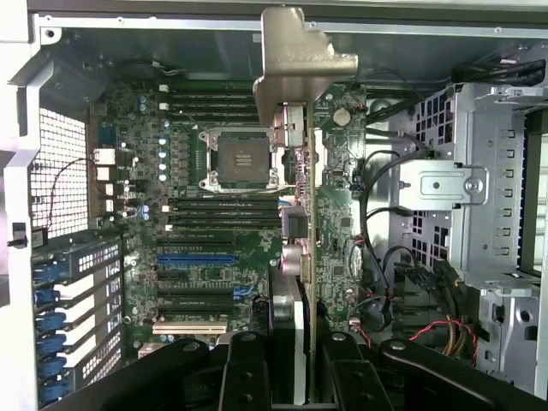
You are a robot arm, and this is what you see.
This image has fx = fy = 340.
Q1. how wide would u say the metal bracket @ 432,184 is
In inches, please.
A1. 1.9

